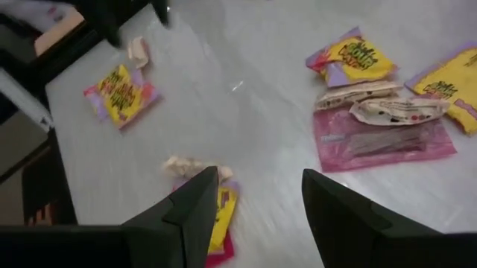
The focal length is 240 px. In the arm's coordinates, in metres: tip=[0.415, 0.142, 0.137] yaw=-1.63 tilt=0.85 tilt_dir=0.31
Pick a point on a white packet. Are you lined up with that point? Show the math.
White packet: at (388, 111)
Where the gripper would land if lowered straight down: (306, 209)
Gap right in the image ≈ 0.086 m
Gap up in the image ≈ 0.084 m
Image right, in the arm's axes = (cos(yaw), sin(yaw)) = (cos(-1.63), sin(-1.63)) = (-0.059, -0.998)
Image up, in the arm's axes = (-sin(yaw), cos(yaw)) = (0.998, -0.059)
Move = gap right × image right + gap up × image up = 0.086 × (-0.059, -0.998) + 0.084 × (0.998, -0.059) = (0.079, -0.091) m
Goal = tip + move = (0.415, 0.142) + (0.079, -0.091) = (0.494, 0.051) m
Length of the move = √(0.079² + (-0.091)²) = 0.121 m
Lined up (within 0.02 m)? 0.121 ≥ 0.02, so no
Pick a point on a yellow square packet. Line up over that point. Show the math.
Yellow square packet: at (350, 62)
Where the gripper would land if lowered straight down: (306, 209)
Gap right in the image ≈ 0.064 m
Gap up in the image ≈ 0.151 m
Image right, in the arm's axes = (cos(yaw), sin(yaw)) = (cos(-1.63), sin(-1.63)) = (-0.059, -0.998)
Image up, in the arm's axes = (-sin(yaw), cos(yaw)) = (0.998, -0.059)
Move = gap right × image right + gap up × image up = 0.064 × (-0.059, -0.998) + 0.151 × (0.998, -0.059) = (0.147, -0.073) m
Goal = tip + move = (0.415, 0.142) + (0.147, -0.073) = (0.562, 0.069) m
Length of the move = √(0.147² + (-0.073)²) = 0.164 m
Lined up before the move (within 0.02 m)? 0.164 ≥ 0.02, so no
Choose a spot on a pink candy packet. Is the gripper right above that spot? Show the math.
Pink candy packet: at (356, 145)
Where the gripper would land if lowered straight down: (306, 209)
Gap right in the image ≈ 0.054 m
Gap up in the image ≈ 0.057 m
Image right, in the arm's axes = (cos(yaw), sin(yaw)) = (cos(-1.63), sin(-1.63)) = (-0.059, -0.998)
Image up, in the arm's axes = (-sin(yaw), cos(yaw)) = (0.998, -0.059)
Move = gap right × image right + gap up × image up = 0.054 × (-0.059, -0.998) + 0.057 × (0.998, -0.059) = (0.054, -0.057) m
Goal = tip + move = (0.415, 0.142) + (0.054, -0.057) = (0.469, 0.085) m
Length of the move = √(0.054² + (-0.057)²) = 0.079 m
Lined up (within 0.02 m)? 0.079 ≥ 0.02, so no
